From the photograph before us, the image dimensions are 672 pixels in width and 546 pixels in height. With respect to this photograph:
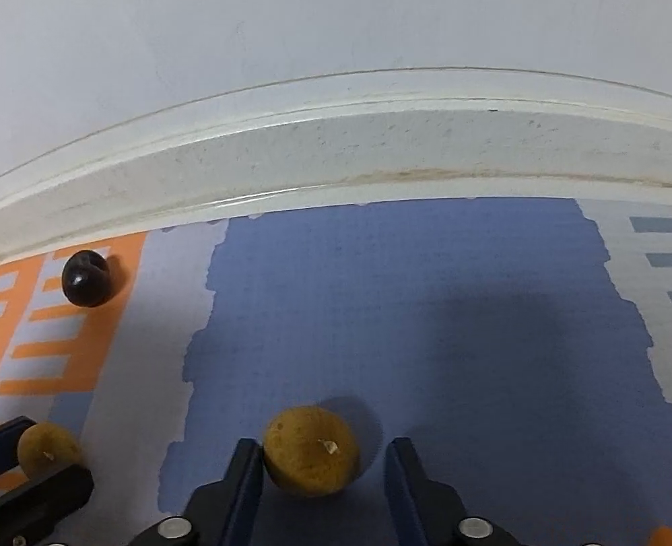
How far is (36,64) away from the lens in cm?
17.8

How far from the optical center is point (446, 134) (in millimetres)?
212

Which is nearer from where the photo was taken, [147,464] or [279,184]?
[147,464]

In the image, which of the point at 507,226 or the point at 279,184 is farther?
the point at 279,184

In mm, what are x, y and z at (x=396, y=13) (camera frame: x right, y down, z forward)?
(31, -134, 180)

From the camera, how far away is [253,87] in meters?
0.21

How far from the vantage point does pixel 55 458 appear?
0.11m

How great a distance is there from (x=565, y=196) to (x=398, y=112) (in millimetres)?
101

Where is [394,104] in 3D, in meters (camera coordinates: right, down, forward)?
(0.031, -0.090, 0.206)

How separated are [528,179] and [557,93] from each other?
0.182ft

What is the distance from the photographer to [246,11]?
17.8 cm

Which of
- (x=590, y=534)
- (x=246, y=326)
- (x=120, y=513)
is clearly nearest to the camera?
(x=590, y=534)

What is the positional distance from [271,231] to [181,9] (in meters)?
0.13

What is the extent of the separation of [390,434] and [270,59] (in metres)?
0.19

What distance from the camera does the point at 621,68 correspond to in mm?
183

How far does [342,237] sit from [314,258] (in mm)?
18

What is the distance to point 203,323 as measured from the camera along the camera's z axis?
171 millimetres

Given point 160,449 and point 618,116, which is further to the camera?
point 618,116

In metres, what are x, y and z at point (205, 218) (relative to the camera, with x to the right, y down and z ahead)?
(-0.072, -0.032, 0.224)

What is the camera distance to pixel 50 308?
7.75 inches

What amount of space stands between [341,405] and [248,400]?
3.4 cm

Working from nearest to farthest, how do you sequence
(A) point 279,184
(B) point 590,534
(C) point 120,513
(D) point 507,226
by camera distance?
1. (B) point 590,534
2. (C) point 120,513
3. (D) point 507,226
4. (A) point 279,184

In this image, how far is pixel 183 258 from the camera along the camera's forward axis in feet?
0.67
